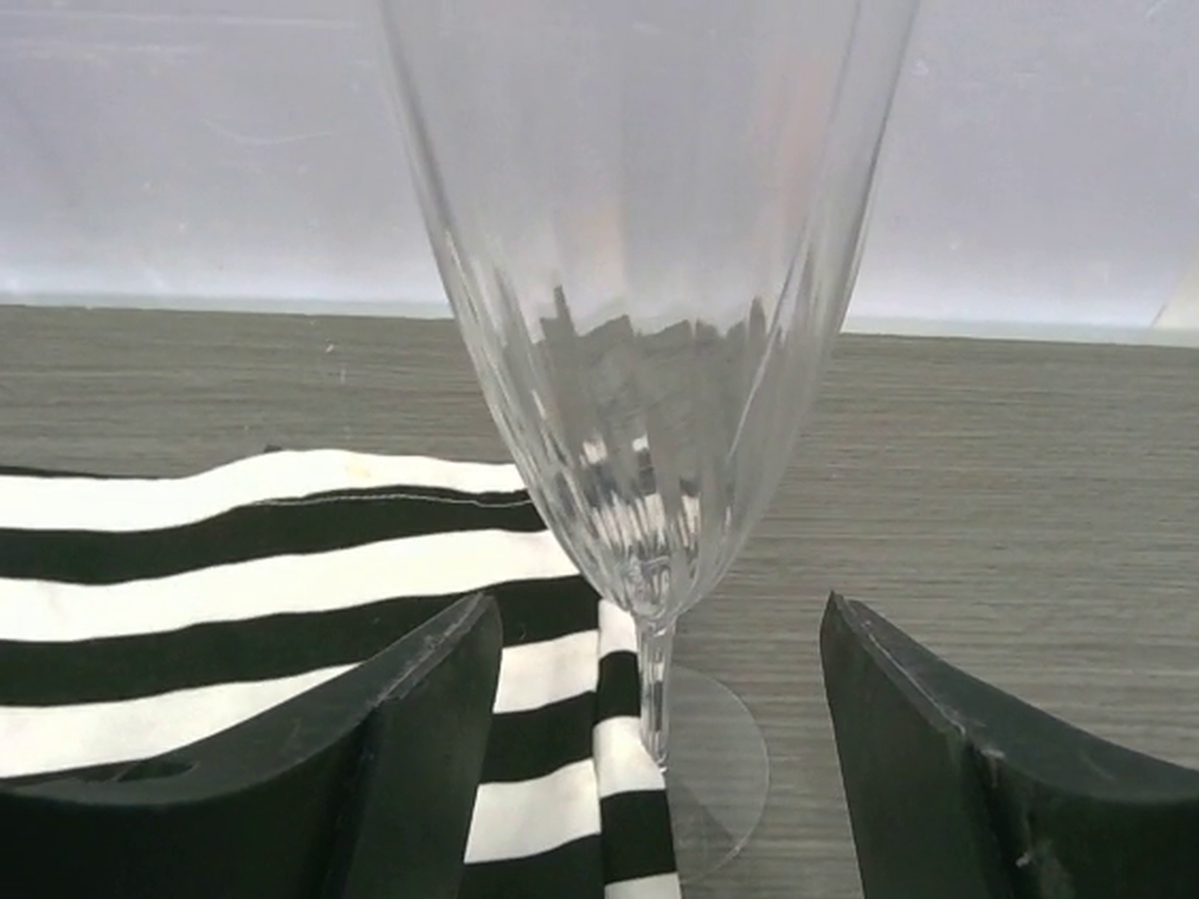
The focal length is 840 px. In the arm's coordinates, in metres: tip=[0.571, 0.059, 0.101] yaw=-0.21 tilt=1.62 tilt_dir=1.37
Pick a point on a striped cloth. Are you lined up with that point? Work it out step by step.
Striped cloth: pixel (173, 603)
Going straight down, the gripper lands at: (651, 783)
Offset right in the picture: about -0.136 m
Offset up in the picture: about 0.051 m
Picture right, in the arm's axes = (cos(yaw), sin(yaw)) = (cos(-0.21), sin(-0.21)) = (0.978, -0.208)
Picture up, in the arm's axes = (-sin(yaw), cos(yaw)) = (0.208, 0.978)
Move = offset right * picture right + offset up * picture up = -0.136 * (0.978, -0.208) + 0.051 * (0.208, 0.978) = (-0.122, 0.078) m
Goal = tip + move = (0.571, 0.059) + (-0.122, 0.078) = (0.449, 0.137) m
Length of the move = sqrt((-0.122)^2 + 0.078^2) = 0.145 m
Lined up (within 0.02 m)? 0.145 >= 0.02, so no
